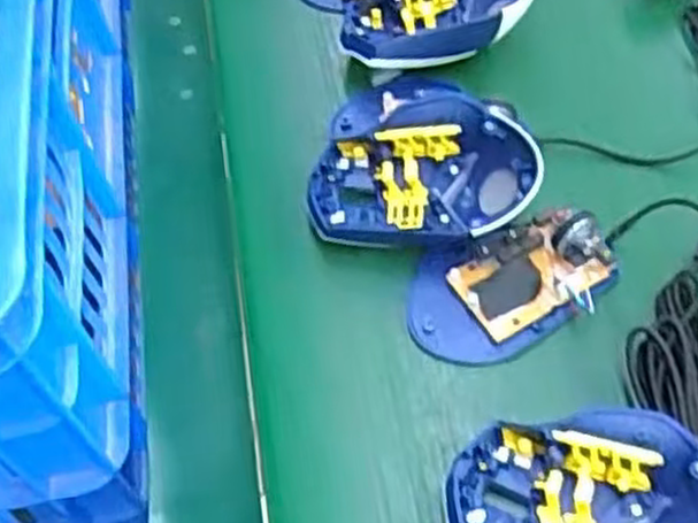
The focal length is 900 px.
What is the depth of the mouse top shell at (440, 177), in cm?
47.2
